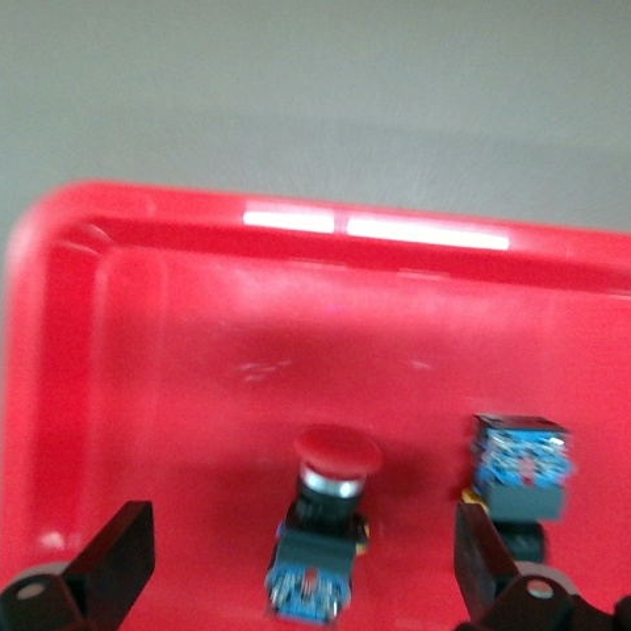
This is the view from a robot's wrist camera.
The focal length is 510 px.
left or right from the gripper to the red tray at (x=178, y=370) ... left
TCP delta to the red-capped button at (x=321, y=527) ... 0 centimeters right / 3 centimeters down / 5 centimeters forward
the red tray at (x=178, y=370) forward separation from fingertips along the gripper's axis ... 7 centimeters
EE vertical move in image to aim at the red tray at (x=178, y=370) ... up
